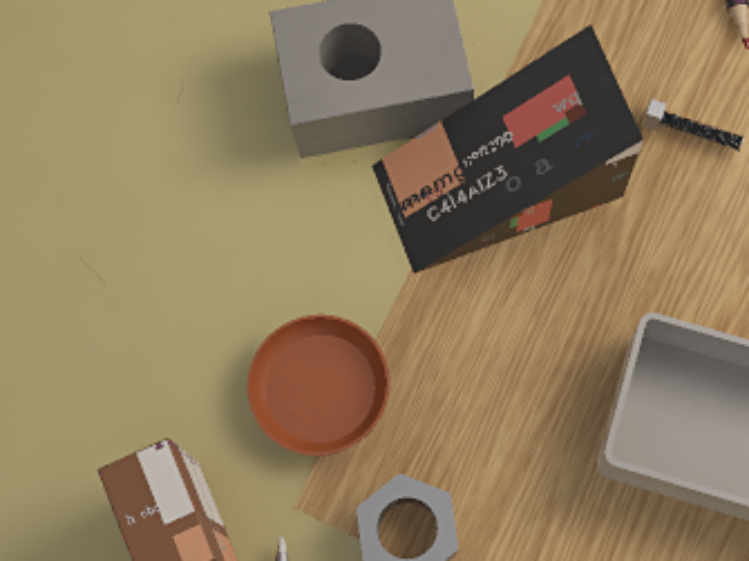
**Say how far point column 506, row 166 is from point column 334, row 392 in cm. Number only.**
12.0

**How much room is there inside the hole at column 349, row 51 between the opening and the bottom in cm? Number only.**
3.5

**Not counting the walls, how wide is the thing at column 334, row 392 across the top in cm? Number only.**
5.7

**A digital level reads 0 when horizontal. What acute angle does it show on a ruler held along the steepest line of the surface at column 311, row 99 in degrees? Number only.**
0

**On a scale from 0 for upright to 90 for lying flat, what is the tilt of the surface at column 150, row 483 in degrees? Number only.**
90

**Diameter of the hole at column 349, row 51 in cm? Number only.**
2.7

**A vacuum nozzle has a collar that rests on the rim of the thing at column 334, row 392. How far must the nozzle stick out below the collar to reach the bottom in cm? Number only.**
0.9

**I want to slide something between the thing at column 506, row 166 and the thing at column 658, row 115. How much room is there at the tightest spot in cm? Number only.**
2.0

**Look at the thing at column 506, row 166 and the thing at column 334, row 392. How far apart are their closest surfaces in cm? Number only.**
3.6

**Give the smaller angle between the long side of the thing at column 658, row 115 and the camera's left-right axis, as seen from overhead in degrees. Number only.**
21

